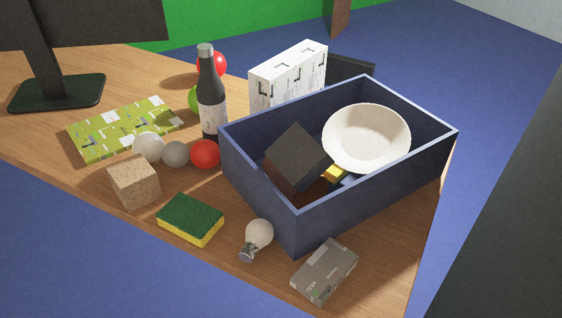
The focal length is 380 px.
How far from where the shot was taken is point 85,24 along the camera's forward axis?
3.021 feet

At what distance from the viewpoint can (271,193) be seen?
24.31 inches

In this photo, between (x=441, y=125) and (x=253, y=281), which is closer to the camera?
(x=253, y=281)

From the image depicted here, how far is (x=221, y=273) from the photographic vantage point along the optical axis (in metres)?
1.64

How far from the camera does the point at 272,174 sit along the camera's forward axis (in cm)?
72.1

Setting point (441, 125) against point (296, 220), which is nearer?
point (296, 220)

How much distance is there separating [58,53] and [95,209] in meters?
0.93

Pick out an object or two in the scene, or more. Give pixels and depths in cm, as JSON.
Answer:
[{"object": "box", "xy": [134, 181], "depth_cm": 69.3}, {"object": "plate", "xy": [366, 137], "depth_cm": 77.8}, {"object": "ball", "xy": [175, 154], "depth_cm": 77.8}, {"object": "monitor", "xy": [71, 29], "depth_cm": 92.3}]

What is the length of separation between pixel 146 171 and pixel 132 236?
1.20 meters

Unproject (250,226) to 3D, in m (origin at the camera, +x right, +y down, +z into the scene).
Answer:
(-0.051, 0.114, 0.646)

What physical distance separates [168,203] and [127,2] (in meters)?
0.52

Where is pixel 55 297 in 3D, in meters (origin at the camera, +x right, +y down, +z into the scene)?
(-0.909, 0.559, 1.546)

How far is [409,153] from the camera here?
0.68 meters

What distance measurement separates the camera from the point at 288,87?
2.759ft

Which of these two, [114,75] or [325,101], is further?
[114,75]

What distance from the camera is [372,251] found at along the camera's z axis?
665mm

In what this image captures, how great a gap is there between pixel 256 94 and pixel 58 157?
1.490 ft

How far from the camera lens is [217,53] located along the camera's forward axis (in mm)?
1053
